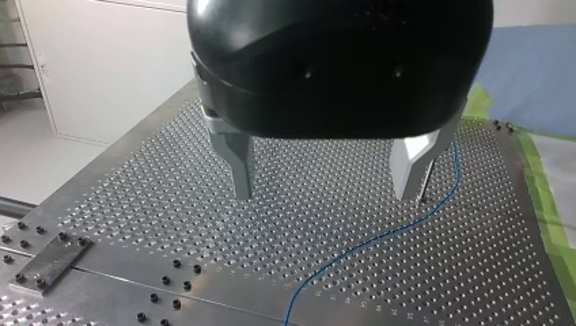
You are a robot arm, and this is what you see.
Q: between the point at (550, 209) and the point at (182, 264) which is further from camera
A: I think the point at (550, 209).
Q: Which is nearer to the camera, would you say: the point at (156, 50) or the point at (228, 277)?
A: The point at (228, 277) is closest.
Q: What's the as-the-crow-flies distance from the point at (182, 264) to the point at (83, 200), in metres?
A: Best guess: 0.223m.
